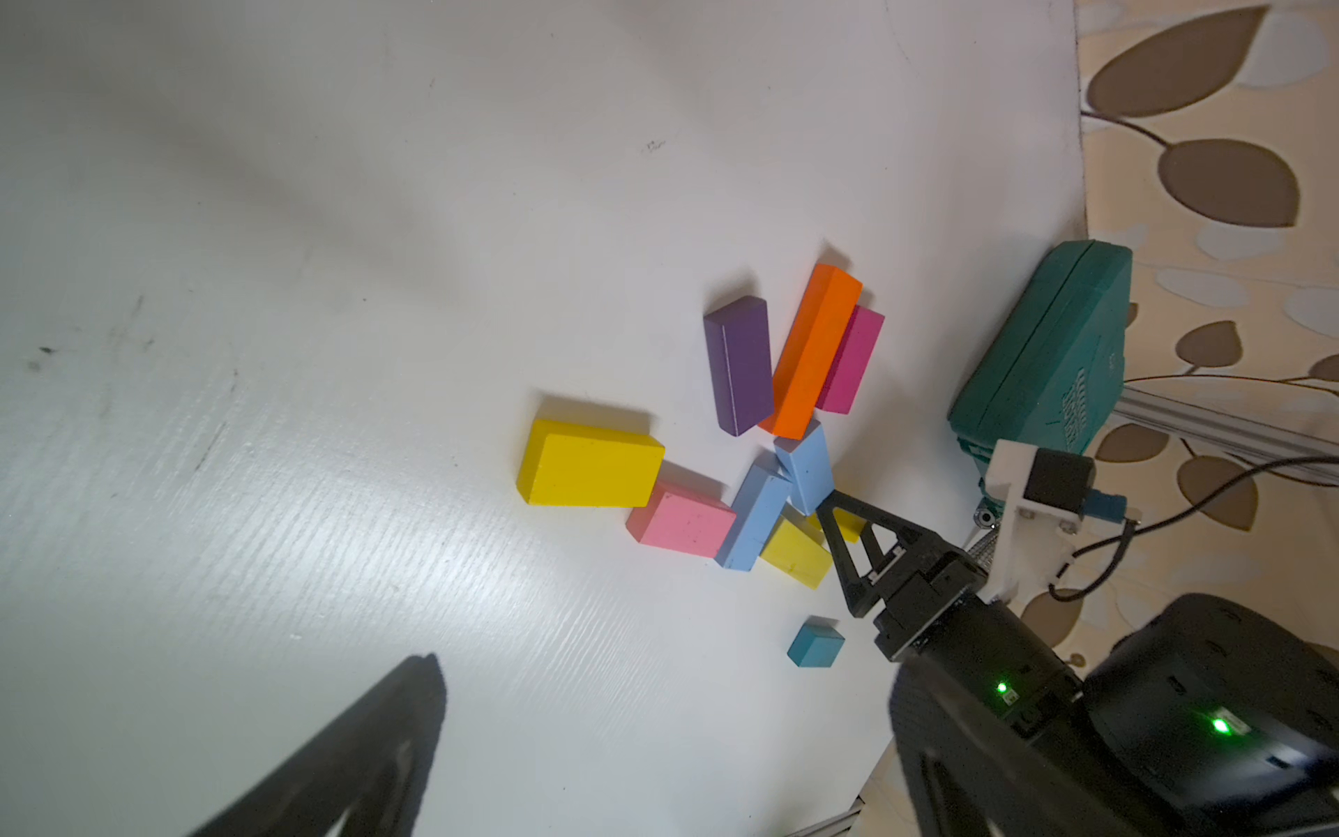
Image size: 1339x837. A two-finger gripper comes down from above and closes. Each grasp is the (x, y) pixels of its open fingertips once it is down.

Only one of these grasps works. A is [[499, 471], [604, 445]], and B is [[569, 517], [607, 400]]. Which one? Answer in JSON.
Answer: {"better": "B", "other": "finger_hits_object"}

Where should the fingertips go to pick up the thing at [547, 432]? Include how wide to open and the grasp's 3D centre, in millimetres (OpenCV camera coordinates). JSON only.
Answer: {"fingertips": [[573, 516], [607, 401]], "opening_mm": 53, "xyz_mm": [-35, 18, 207]}

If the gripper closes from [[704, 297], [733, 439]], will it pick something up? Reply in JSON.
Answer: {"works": true}

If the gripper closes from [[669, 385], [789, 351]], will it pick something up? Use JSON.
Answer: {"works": false, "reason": "blocked"}

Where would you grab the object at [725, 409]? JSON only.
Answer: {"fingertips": [[695, 386], [771, 345]]}

